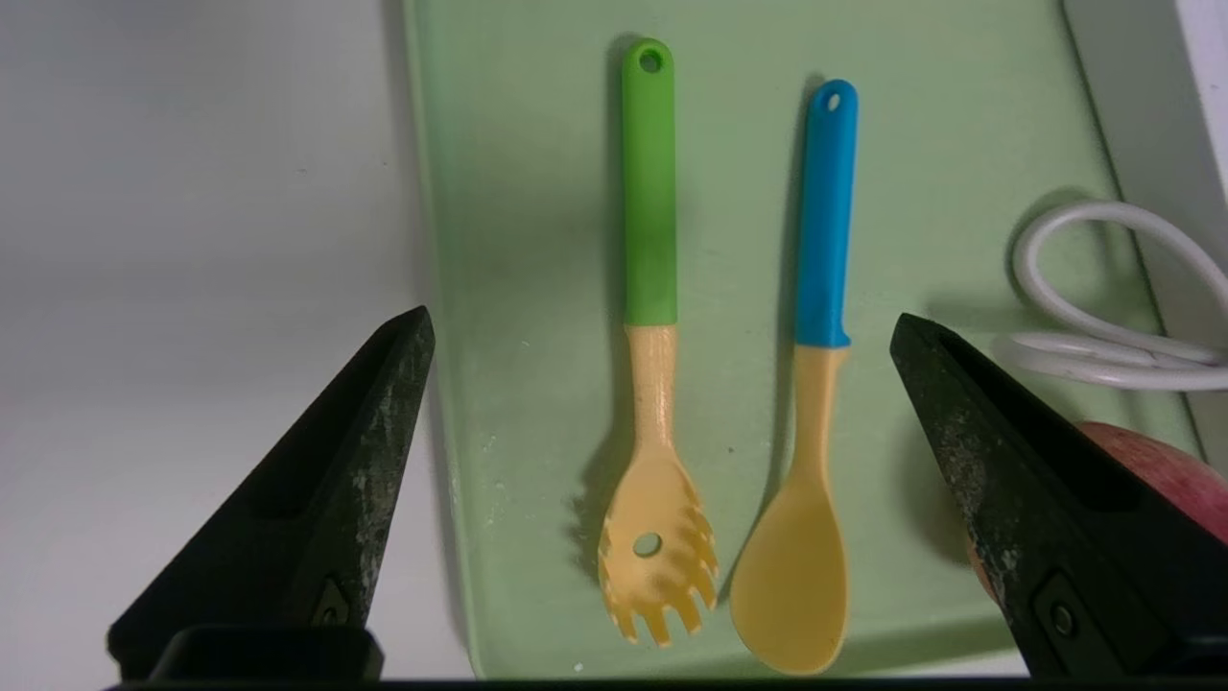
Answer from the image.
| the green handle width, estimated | 14 millimetres |
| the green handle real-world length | 77 millimetres |
